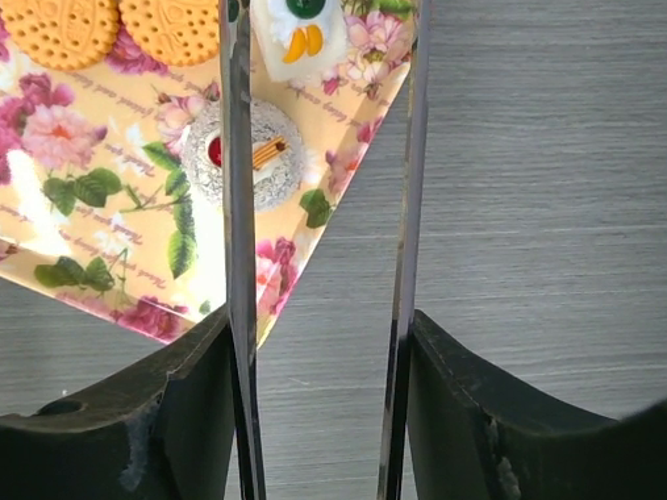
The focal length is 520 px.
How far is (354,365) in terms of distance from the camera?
0.296 meters

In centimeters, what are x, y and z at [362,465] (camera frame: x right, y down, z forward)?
(1.8, 13.3, 31.6)

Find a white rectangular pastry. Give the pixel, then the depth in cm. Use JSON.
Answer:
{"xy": [296, 5], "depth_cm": 18.8}

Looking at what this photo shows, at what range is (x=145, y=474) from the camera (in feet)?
0.227

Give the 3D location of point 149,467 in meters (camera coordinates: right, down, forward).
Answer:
(-0.026, 0.030, 0.071)

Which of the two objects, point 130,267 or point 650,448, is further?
point 130,267

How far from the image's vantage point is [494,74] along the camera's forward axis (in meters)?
0.257

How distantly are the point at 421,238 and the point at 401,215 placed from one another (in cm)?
1.8

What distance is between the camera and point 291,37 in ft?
0.636

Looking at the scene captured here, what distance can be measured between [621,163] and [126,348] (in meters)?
0.287

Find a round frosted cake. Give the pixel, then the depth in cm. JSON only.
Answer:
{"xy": [263, 155], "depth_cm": 21.8}

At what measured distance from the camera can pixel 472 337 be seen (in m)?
0.298

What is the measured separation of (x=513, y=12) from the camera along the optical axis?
25.0 cm

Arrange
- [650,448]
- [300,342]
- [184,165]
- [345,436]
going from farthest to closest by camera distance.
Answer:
1. [345,436]
2. [300,342]
3. [184,165]
4. [650,448]

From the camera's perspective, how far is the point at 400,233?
27.2cm

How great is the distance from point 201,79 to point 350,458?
0.232 m

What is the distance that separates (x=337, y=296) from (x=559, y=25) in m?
0.178

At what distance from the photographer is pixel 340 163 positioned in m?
0.252

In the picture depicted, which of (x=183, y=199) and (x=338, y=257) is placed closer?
(x=183, y=199)
